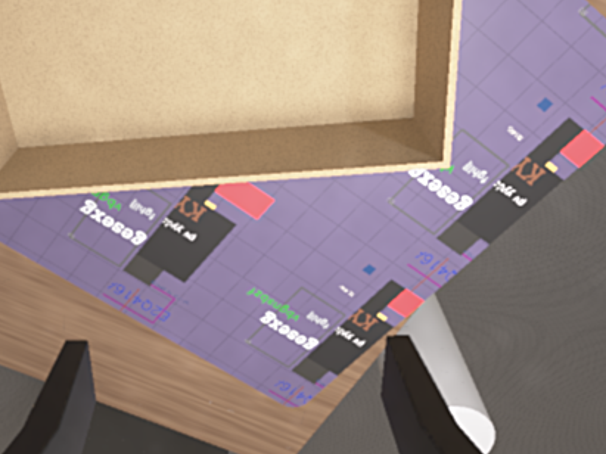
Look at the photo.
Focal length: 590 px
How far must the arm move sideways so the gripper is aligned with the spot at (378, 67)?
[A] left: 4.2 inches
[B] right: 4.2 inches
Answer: B
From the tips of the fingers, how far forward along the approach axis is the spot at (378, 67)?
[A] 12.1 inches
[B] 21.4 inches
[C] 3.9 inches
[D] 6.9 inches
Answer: A
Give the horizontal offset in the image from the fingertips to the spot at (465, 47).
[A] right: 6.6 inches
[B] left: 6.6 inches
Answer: A
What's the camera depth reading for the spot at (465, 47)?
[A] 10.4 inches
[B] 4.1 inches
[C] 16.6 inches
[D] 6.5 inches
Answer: C
